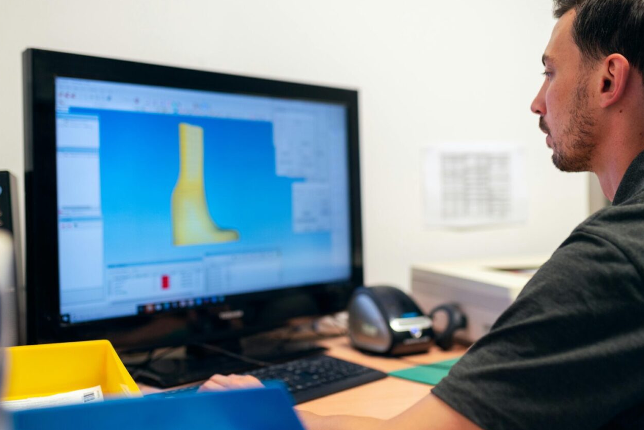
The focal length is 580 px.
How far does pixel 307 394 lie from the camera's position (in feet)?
2.90

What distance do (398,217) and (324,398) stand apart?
75 centimetres

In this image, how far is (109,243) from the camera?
0.92m

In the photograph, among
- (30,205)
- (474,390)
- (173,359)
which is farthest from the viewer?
(173,359)

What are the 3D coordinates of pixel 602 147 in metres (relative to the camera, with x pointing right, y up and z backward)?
(0.42, 0.10, -0.90)

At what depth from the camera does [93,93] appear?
2.93 ft

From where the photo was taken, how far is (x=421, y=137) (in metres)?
1.59

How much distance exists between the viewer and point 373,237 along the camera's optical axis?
153 cm

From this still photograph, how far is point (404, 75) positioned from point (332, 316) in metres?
0.68

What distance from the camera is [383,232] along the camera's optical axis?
1.55 m

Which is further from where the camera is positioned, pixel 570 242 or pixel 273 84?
pixel 273 84

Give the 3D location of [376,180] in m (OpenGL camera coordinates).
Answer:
(0.14, 0.09, -1.53)

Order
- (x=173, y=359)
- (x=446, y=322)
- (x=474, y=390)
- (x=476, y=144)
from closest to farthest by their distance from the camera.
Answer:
(x=474, y=390), (x=173, y=359), (x=446, y=322), (x=476, y=144)

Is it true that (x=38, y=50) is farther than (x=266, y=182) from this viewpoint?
No

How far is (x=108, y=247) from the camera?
3.00ft

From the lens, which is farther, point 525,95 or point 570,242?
point 525,95

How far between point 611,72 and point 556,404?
0.51 metres

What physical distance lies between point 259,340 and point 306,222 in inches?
10.6

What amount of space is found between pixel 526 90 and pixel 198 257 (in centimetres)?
120

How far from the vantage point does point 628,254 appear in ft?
1.91

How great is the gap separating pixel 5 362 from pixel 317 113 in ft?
3.25

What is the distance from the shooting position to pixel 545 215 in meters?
1.80

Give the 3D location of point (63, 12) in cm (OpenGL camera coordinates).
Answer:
(-52, 40, -111)
